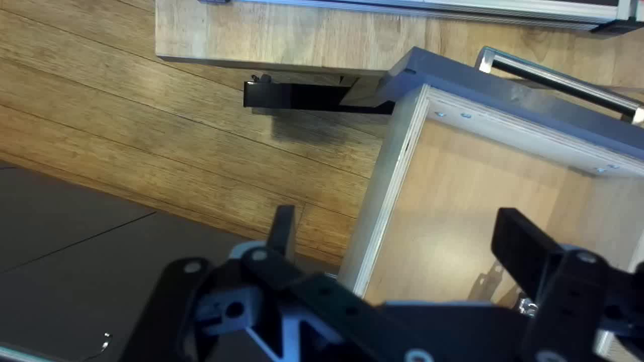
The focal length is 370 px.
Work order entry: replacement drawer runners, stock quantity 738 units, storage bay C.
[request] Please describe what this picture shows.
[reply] The picture shows a view from above of an open, light wood-lined drawer with a dark front and a metal handle, beside a wooden surface and above a wooden floor, with a black gripper in the foreground.
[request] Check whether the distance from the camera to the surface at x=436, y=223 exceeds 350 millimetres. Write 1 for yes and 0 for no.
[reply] 1
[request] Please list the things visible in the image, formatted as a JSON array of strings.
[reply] ["open drawer", "metal drawer handle", "wooden surface", "wooden floor", "black bracket", "dark grey panels", "metal rail", "black gripper"]
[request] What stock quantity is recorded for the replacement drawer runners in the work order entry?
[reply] 738 units
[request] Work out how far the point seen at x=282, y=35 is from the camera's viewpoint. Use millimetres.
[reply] 435
